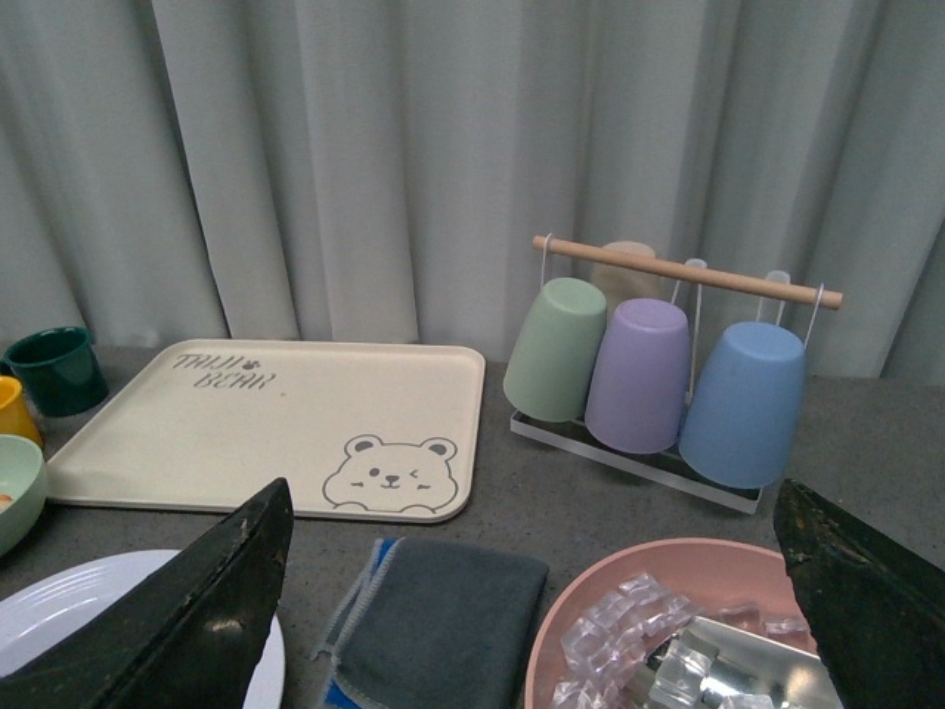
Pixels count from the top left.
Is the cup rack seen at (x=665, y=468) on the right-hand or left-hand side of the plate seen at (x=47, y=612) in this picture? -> Right
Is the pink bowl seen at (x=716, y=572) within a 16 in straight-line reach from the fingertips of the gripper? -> Yes
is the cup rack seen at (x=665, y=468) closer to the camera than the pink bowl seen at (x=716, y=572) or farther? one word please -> Farther
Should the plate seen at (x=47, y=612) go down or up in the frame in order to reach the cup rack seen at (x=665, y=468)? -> Up
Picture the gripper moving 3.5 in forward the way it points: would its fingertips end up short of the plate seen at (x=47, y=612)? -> Yes
